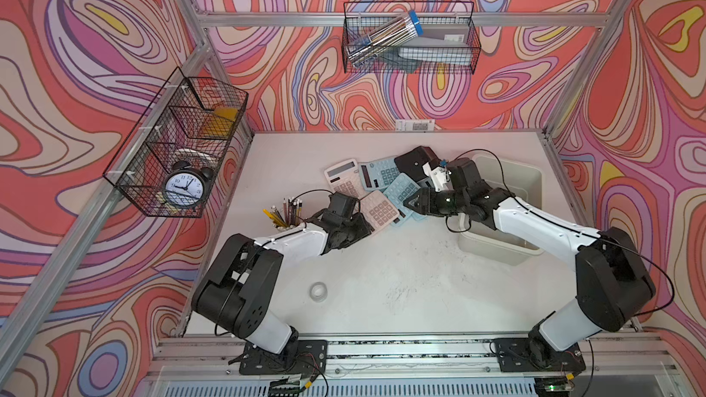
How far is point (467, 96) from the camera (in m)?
1.158
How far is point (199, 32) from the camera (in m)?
0.912
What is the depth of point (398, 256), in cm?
91.4
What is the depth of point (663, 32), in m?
0.756
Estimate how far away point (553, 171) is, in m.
1.123
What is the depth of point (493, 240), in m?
0.785
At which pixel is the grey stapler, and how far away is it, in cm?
(429, 50), 89.5 cm
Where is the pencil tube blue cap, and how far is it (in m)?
(407, 28), 0.791 m
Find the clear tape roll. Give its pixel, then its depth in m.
(318, 292), 0.845 m
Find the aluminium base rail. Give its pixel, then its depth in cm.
(441, 370), 74.1 cm
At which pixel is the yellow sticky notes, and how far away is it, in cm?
(219, 126), 80.4 cm
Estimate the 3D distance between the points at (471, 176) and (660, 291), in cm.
57.2
